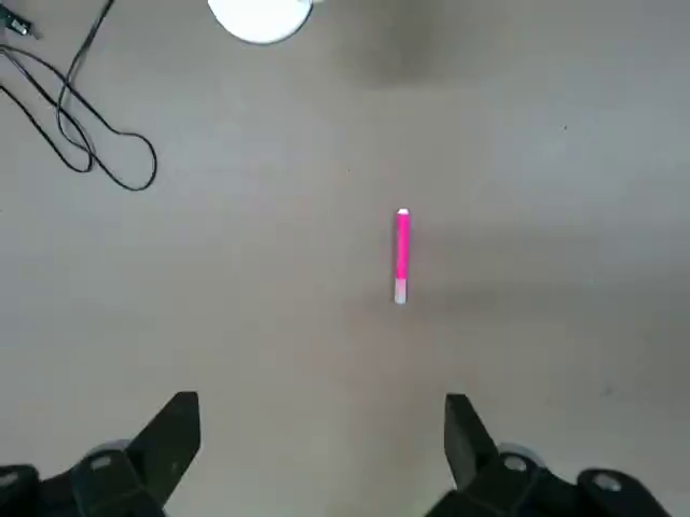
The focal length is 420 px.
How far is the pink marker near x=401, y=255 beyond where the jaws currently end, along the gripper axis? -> 43.3 cm
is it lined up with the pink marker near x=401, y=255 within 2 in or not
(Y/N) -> N
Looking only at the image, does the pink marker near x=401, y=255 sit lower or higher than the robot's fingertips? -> higher
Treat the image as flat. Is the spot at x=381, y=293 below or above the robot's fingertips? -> above
